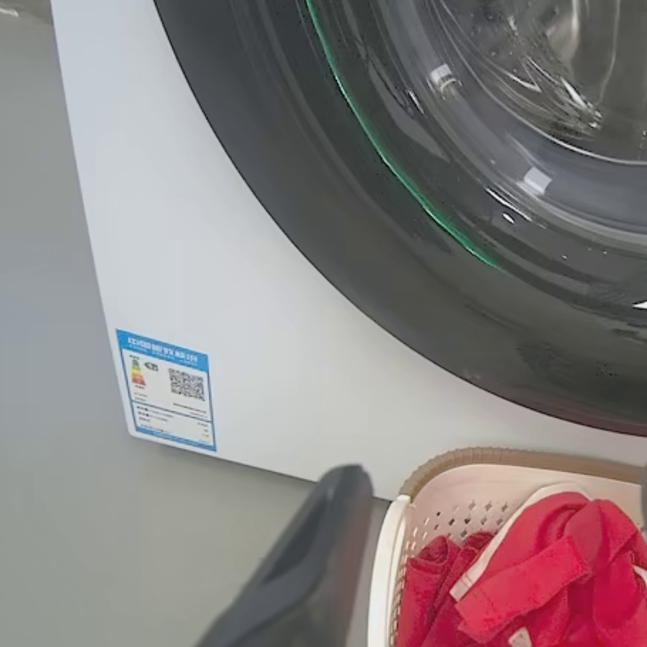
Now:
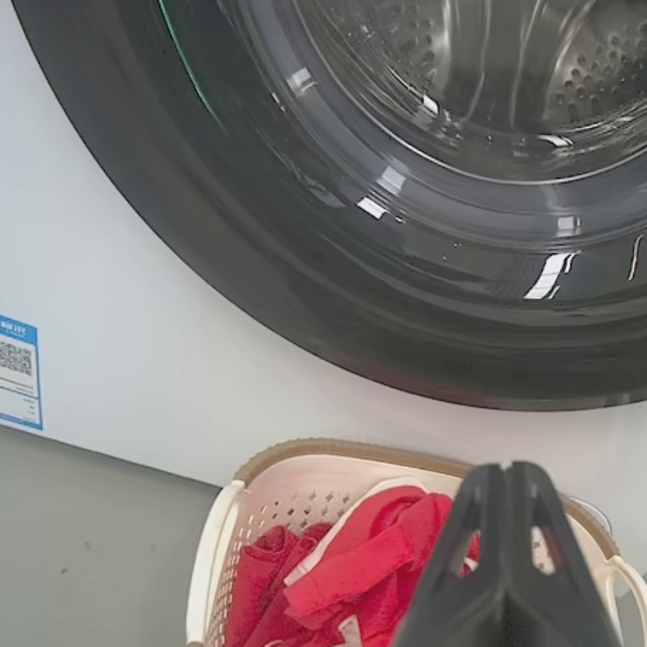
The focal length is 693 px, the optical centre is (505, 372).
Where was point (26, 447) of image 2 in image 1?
[204, 469]
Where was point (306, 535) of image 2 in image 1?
[467, 545]
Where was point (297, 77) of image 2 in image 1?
[437, 73]
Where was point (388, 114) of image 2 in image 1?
[529, 110]
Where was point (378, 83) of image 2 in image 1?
[518, 75]
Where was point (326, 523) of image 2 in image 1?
[487, 532]
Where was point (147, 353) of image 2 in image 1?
[307, 373]
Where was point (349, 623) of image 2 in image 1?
[519, 636]
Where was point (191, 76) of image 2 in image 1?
[338, 97]
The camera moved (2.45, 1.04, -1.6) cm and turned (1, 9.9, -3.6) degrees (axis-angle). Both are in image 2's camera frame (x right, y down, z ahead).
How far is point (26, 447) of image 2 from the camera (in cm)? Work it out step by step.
In image 1: (204, 469)
Lens distortion: too large to triangulate
Depth by eye ~ 53.3 cm
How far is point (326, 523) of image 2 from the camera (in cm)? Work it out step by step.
In image 1: (487, 532)
Lens distortion: small
Corrected for the turn = (487, 532) rotated by (-1, -9.9, 3.6) degrees = (354, 543)
Parallax in x = 354 - 326 = 28 px
Pixels from centre = 354 - 505 = -151 px
Depth = (focal length * move right - pixels from centre * move ahead) / parallax = (693 * 2.45 - (-151) * (-1.6)) / 28 = (1697.85 - 241.6) / 28 = 1456.25 / 28 = 52.0 cm
